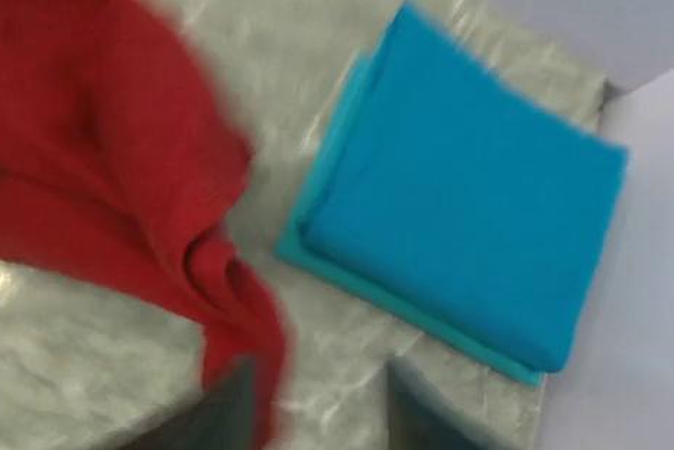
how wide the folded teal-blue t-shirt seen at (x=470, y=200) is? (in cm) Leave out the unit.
23.9

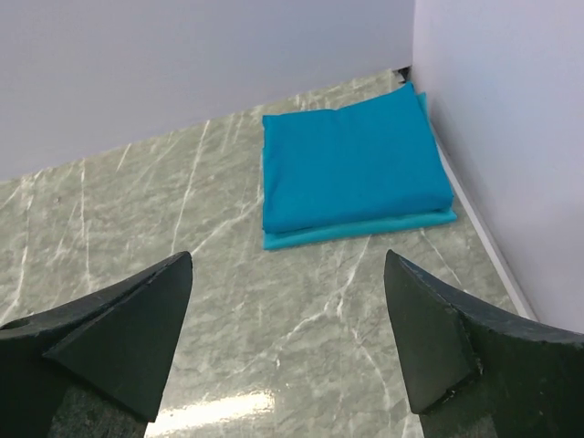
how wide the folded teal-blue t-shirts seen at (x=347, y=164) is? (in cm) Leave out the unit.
22.4

